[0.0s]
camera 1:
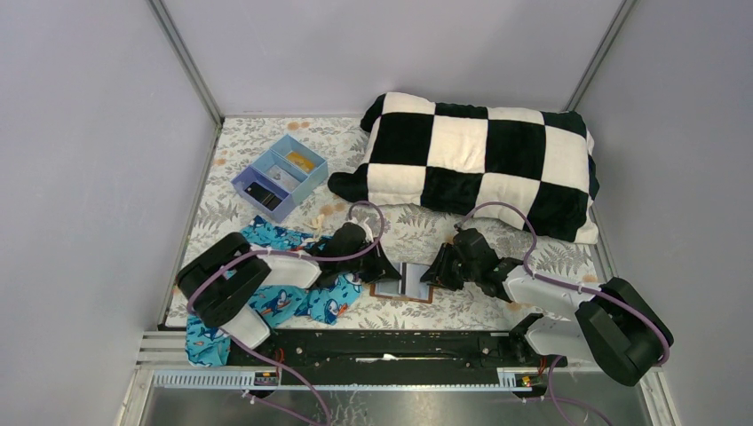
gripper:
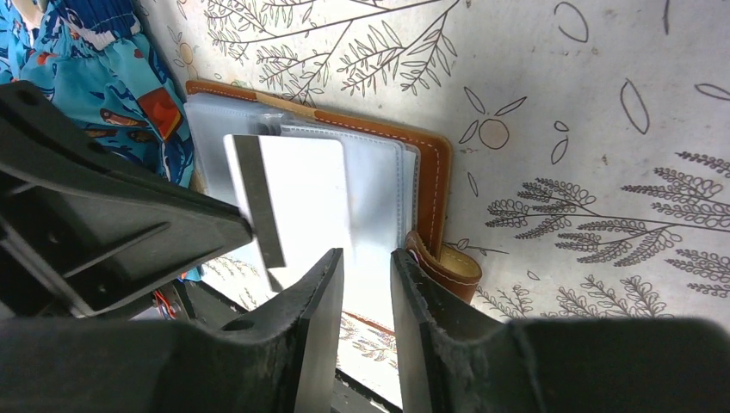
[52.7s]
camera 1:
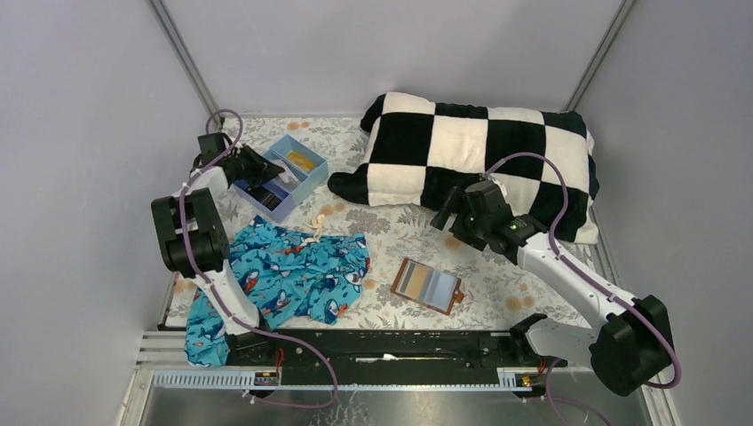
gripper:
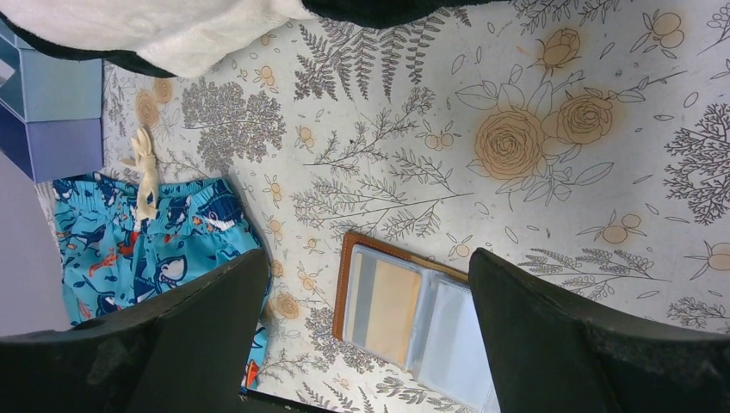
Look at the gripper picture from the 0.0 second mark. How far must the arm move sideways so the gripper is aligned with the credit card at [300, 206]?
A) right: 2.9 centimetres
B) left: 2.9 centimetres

B)

